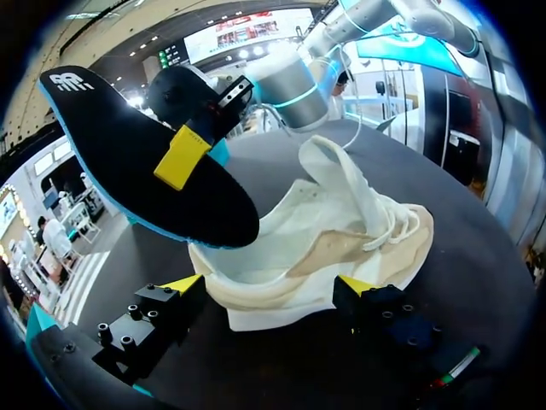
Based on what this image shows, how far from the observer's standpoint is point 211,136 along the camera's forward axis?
0.124m

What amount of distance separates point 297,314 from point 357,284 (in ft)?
0.342

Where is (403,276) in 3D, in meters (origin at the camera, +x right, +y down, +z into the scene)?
(0.135, 0.068, 0.137)

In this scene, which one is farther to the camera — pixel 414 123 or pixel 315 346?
pixel 414 123

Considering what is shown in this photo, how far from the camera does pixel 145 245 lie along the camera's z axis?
0.350 metres

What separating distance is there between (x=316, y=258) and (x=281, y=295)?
4.1 centimetres

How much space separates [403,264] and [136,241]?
0.540 metres

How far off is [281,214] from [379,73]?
13.443 ft

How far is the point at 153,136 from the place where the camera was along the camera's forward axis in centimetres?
9.4

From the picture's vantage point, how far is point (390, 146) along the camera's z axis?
0.476 m

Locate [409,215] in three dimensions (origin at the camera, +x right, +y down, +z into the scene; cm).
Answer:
(13.8, 0.6, 14.1)

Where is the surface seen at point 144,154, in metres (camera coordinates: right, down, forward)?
(-0.077, -0.033, 0.086)

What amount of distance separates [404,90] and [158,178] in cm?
207.2

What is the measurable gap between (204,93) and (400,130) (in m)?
2.060

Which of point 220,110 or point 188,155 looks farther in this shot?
point 220,110

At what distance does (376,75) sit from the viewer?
8.040 ft

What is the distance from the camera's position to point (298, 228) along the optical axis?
7.50 inches

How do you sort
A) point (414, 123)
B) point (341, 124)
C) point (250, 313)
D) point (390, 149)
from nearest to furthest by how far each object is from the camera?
point (250, 313), point (390, 149), point (341, 124), point (414, 123)

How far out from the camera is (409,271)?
0.137m

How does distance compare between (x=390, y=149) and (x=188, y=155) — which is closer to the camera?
(x=188, y=155)

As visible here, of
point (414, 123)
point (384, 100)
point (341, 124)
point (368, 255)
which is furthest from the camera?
point (384, 100)

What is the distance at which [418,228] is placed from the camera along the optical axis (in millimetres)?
133

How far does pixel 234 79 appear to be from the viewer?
21.1cm
